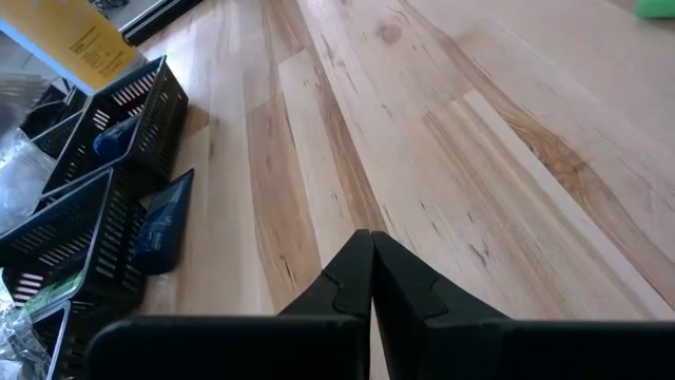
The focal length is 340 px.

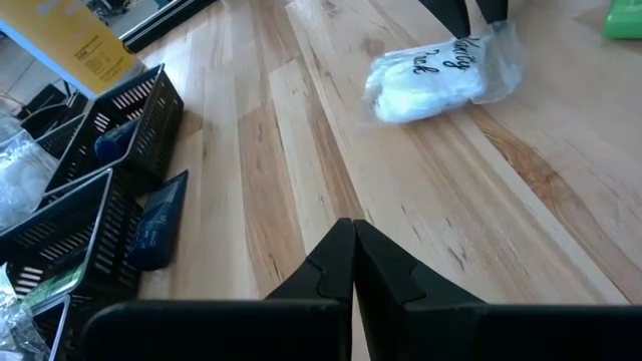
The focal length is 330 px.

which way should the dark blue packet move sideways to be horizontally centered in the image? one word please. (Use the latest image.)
Right
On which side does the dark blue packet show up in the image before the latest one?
Left
